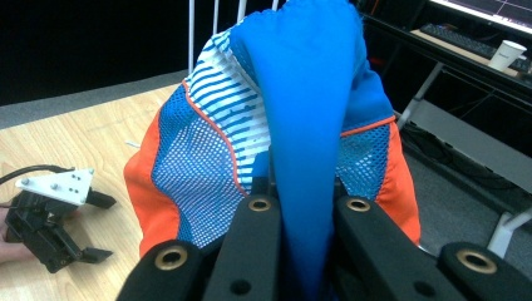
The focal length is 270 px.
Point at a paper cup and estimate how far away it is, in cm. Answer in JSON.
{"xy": [511, 49], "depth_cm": 94.9}
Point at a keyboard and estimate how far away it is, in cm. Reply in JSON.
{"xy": [446, 34], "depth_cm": 119.9}
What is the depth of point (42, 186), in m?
0.305
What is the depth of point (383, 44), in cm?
180.1
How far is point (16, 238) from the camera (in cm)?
34.2
